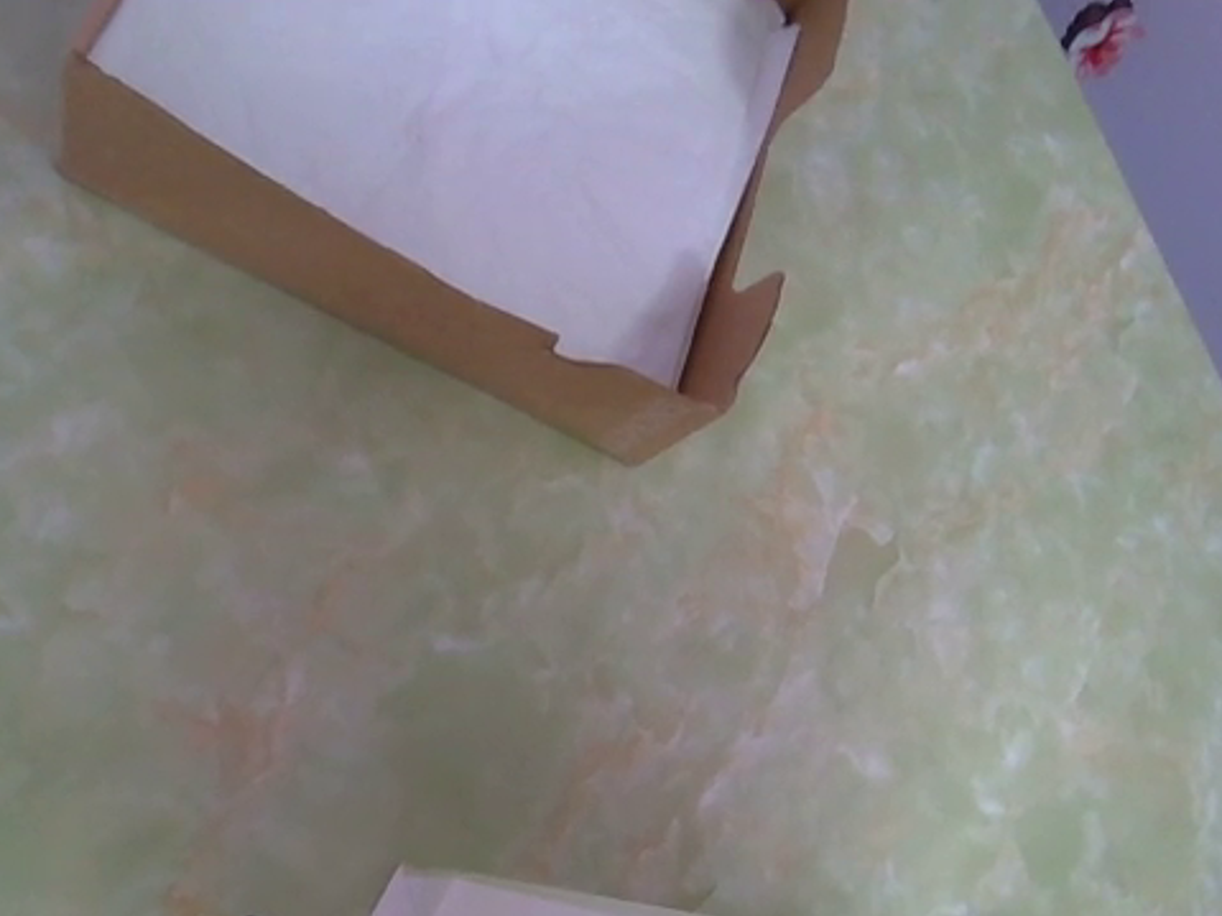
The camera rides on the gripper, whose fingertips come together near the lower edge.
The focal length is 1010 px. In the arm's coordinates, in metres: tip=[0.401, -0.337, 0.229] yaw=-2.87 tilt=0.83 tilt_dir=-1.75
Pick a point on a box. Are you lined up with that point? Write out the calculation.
Box: pixel (350, 274)
Going straight down, the gripper lands at: (240, 844)
Offset right in the picture: about 0.013 m
Offset up in the picture: about 0.161 m
Picture right, in the arm's axes = (cos(yaw), sin(yaw)) = (cos(-2.87), sin(-2.87)) = (-0.963, -0.268)
Picture up, in the arm's axes = (-sin(yaw), cos(yaw)) = (0.268, -0.963)
Move = offset right * picture right + offset up * picture up = 0.013 * (-0.963, -0.268) + 0.161 * (0.268, -0.963) = (0.031, -0.159) m
New position = tip + move = (0.401, -0.337) + (0.031, -0.159) = (0.432, -0.496) m
Distance to move = sqrt(0.031^2 + (-0.159)^2) = 0.162 m
Lined up (within 0.02 m)? 0.162 >= 0.02, so no
